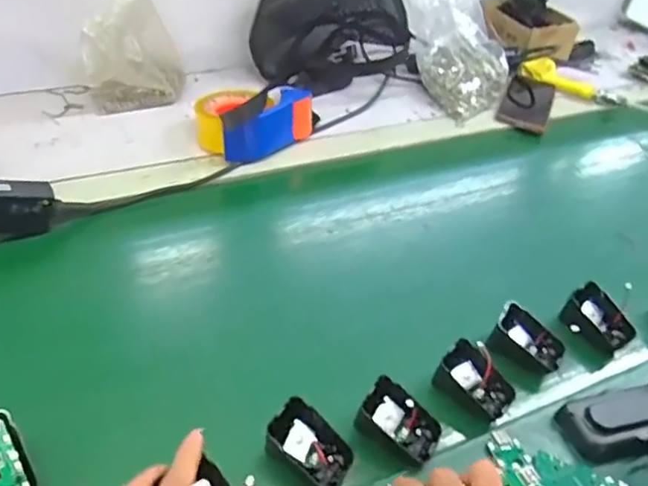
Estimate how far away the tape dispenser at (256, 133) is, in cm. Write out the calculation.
Edge pixels: (196, 129), (317, 120)
Actual size ≈ 16.4 cm
Size in pixels = √((317 - 196)² + (129 - 120)²) = 121 px
Focal length ≈ 580 px
Distance = focal length · actual size / size in pixels = 580 · 16.4 / 121 = 78.6 cm
